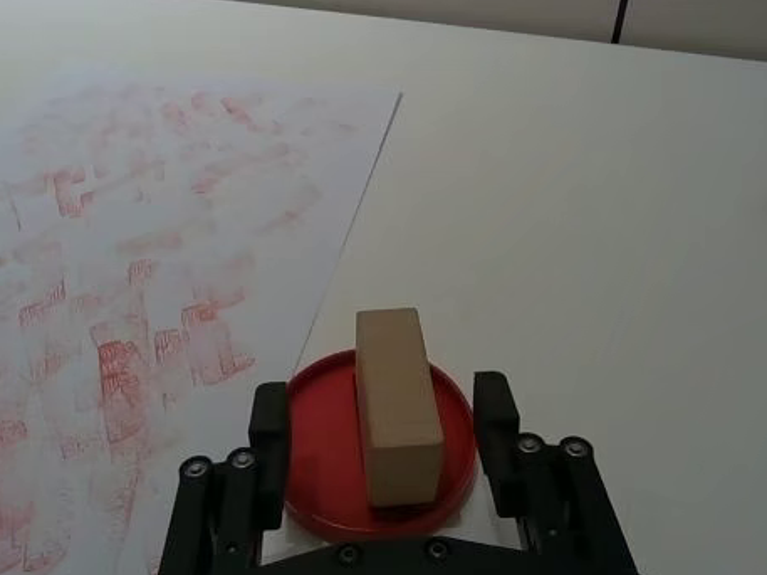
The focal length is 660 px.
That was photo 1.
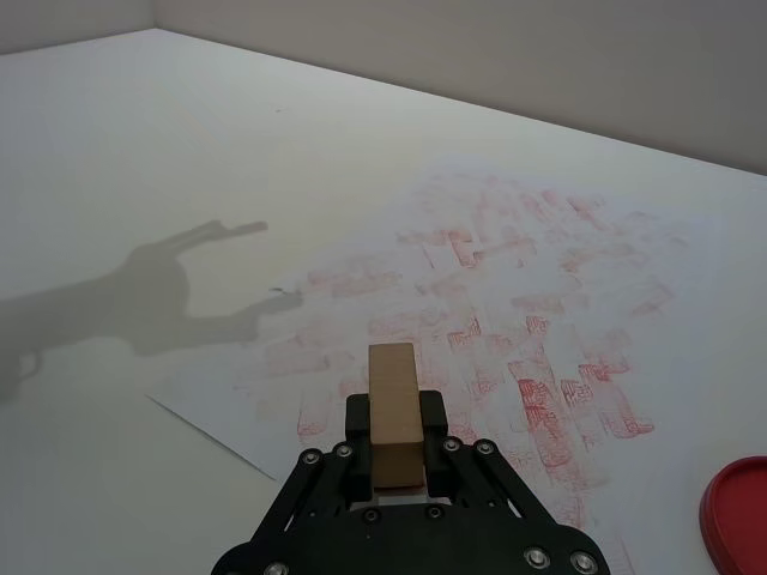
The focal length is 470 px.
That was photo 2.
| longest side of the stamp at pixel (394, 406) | 0.052 m |
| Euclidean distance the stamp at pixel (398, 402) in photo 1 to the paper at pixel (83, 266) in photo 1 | 0.166 m |
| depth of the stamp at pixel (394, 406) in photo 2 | 0.163 m |
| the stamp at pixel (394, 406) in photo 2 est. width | 0.018 m |
